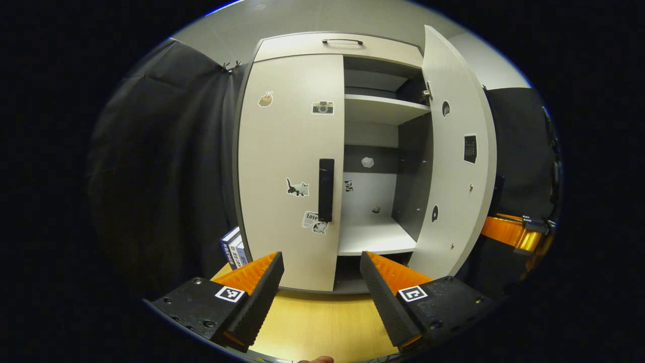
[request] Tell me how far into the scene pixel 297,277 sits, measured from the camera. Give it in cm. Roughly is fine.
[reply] 43
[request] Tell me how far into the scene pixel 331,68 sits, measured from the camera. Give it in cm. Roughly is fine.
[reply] 29
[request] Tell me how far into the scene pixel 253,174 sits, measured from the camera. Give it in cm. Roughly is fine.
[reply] 36
